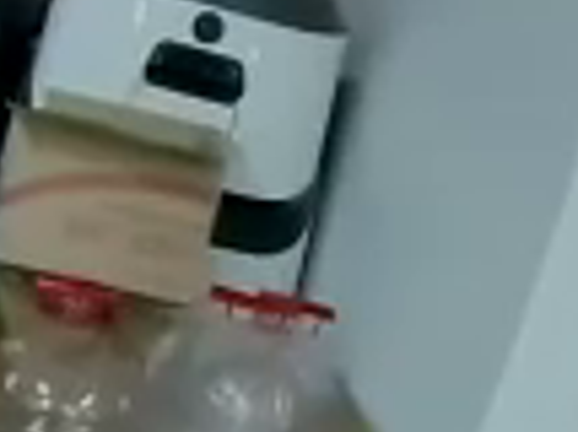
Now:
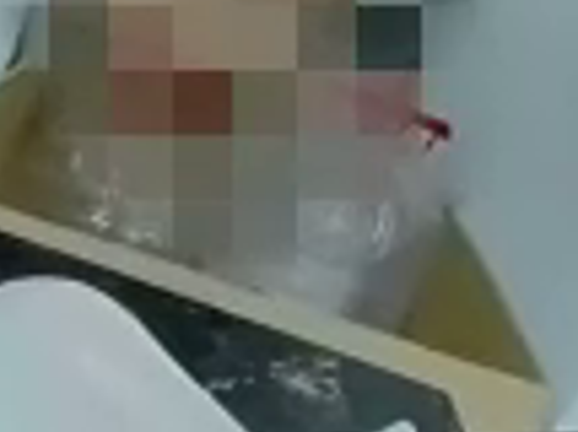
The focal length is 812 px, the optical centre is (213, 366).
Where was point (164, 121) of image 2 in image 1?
[87, 341]
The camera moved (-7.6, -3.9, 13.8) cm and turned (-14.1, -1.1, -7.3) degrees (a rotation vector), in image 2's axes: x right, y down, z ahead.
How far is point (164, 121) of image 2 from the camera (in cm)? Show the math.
Match in image 1: (87, 341)
Lens distortion: too large to triangulate
Estimated depth ~ 95.6 cm
